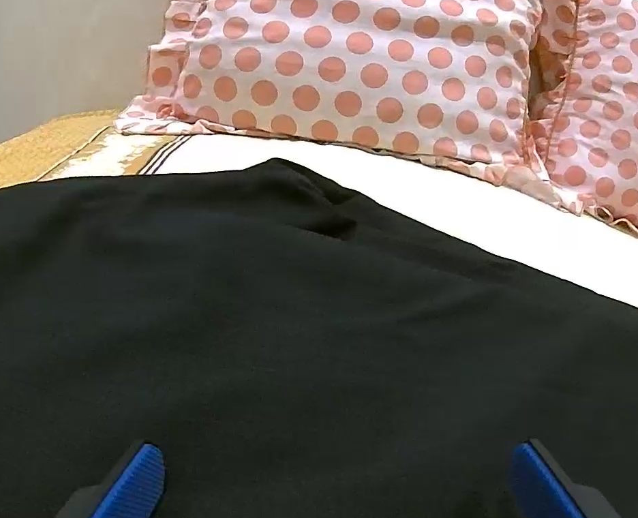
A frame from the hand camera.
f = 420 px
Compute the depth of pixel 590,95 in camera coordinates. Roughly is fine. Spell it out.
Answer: forty-four centimetres
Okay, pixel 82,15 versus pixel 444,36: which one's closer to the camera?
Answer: pixel 444,36
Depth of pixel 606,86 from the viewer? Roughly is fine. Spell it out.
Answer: forty-two centimetres
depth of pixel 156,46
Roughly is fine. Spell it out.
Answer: forty-four centimetres
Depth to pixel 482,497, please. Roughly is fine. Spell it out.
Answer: eleven centimetres
